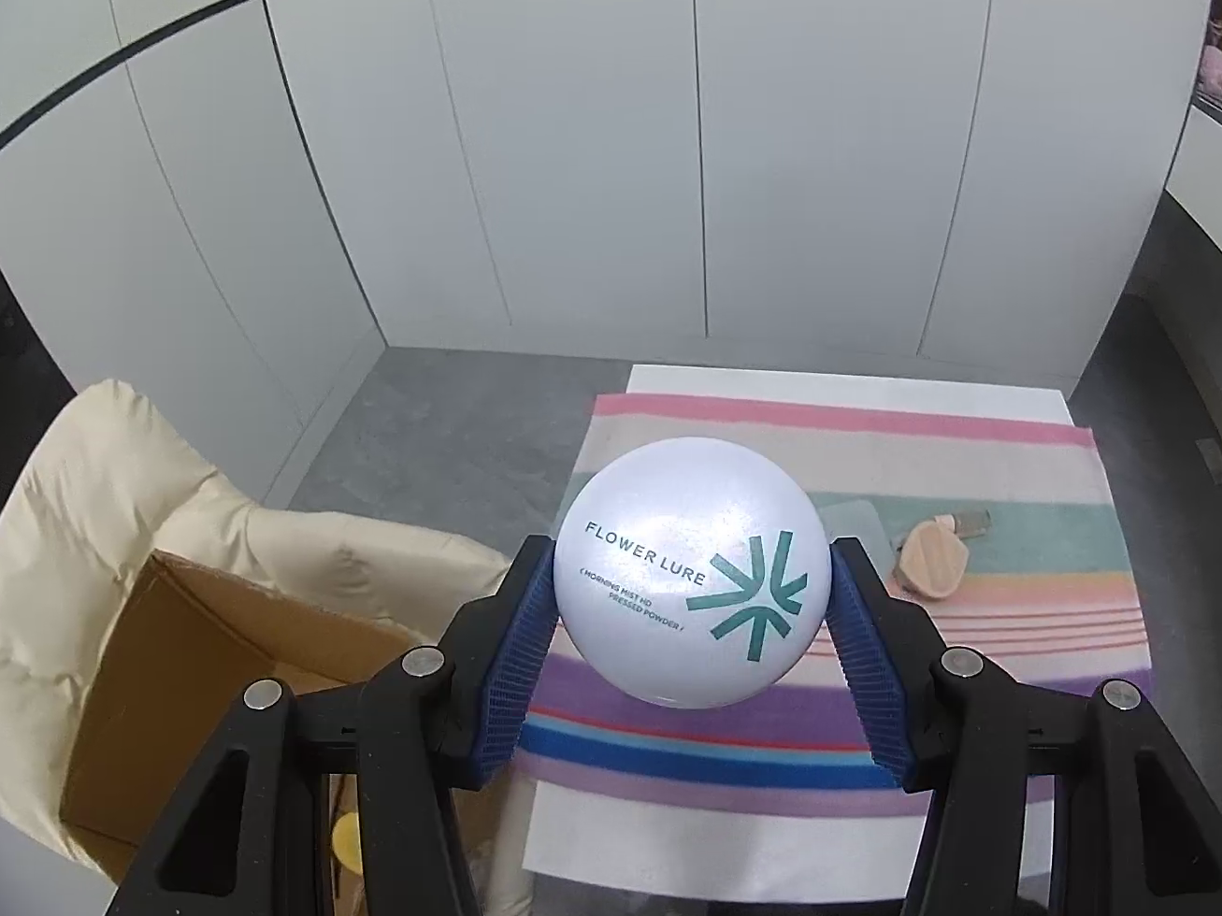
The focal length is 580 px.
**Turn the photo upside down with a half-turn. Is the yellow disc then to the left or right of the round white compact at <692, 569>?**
Right.

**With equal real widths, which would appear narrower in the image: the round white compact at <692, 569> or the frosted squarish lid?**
The frosted squarish lid.

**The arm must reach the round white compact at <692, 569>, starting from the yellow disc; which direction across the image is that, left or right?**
Right.

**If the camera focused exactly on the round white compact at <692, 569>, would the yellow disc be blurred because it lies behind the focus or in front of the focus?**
Behind the focus.

